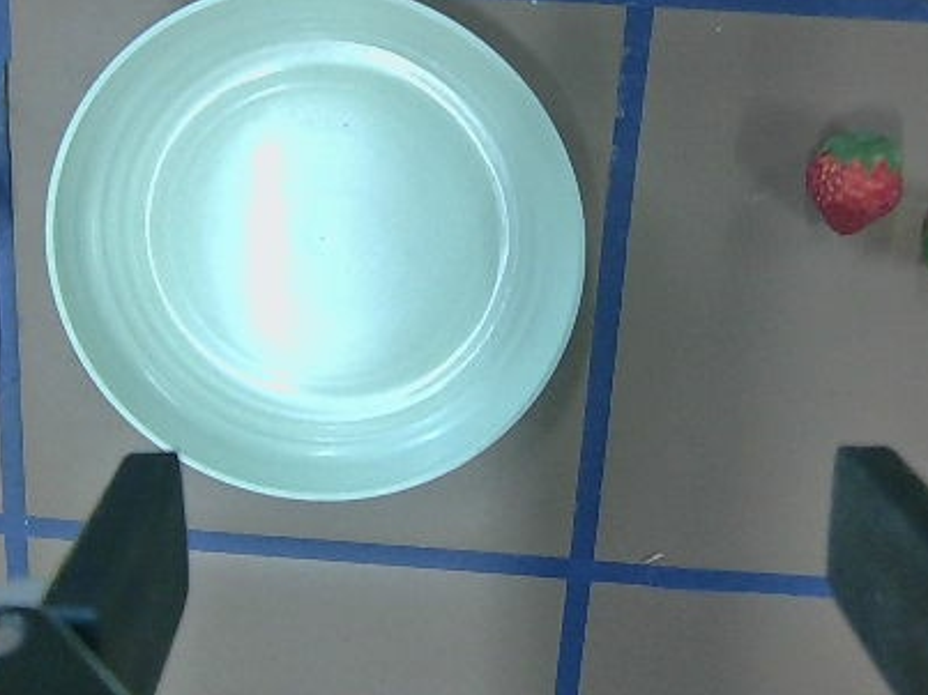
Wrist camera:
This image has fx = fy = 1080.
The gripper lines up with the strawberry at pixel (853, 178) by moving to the right.
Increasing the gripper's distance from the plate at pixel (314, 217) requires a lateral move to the right.
